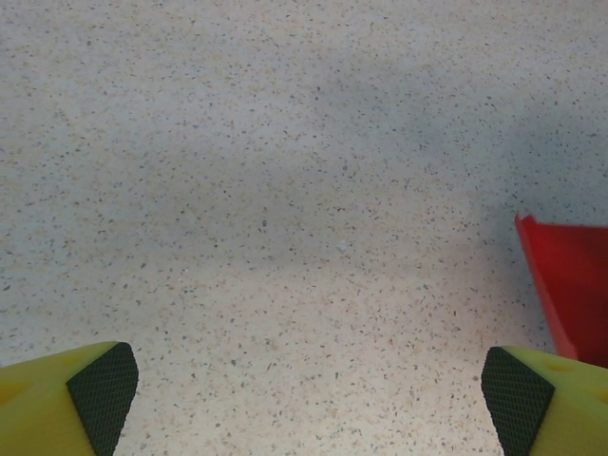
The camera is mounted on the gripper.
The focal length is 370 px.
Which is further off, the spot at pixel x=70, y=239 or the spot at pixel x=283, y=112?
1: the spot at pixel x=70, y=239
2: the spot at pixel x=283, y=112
2
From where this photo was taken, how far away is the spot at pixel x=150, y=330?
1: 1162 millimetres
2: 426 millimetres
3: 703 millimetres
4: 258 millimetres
4
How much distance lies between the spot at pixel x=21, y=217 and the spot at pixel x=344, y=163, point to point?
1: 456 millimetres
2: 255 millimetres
2
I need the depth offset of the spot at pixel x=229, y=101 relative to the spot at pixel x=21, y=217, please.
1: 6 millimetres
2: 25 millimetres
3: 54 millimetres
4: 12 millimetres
3
